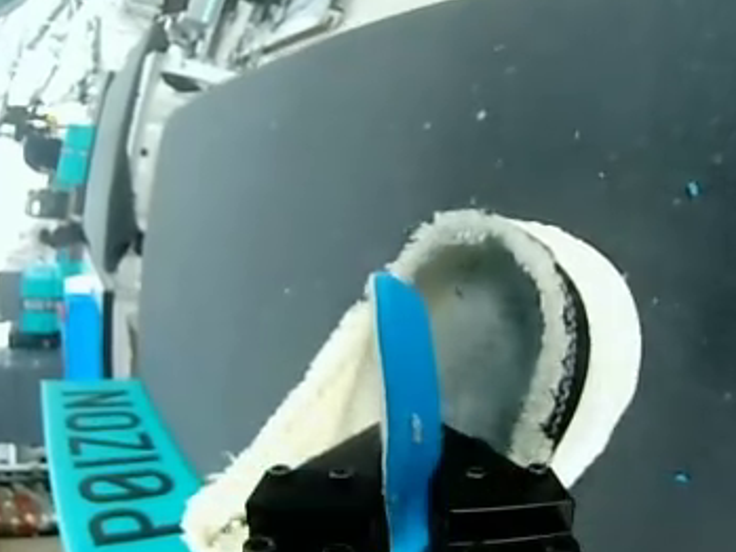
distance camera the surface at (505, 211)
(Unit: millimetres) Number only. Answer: 157
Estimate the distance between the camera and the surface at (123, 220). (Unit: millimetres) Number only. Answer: 1070
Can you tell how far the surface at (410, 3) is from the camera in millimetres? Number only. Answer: 1266
